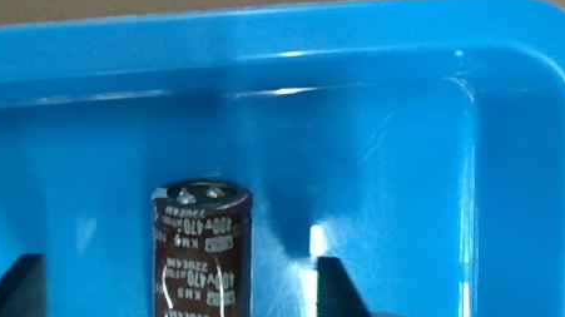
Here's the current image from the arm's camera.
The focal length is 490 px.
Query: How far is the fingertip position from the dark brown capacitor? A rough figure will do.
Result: 3 cm
